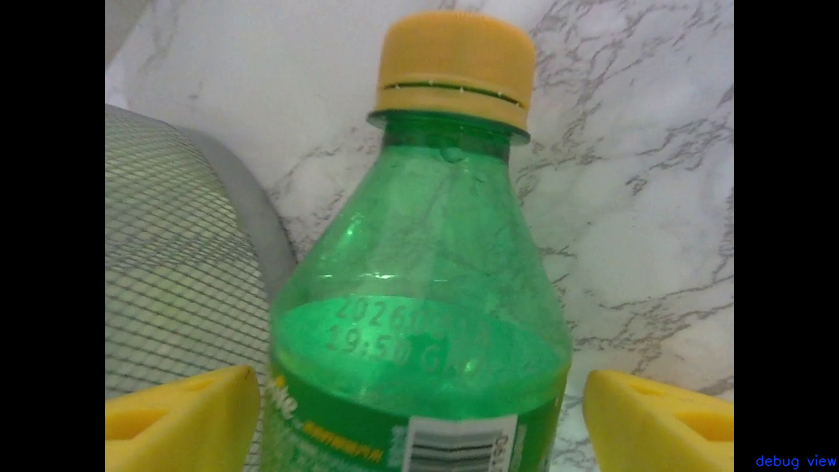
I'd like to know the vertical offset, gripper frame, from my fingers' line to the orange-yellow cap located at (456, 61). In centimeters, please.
7.2 centimetres up.
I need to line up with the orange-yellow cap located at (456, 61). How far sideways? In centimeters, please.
0.6 centimetres to the right.
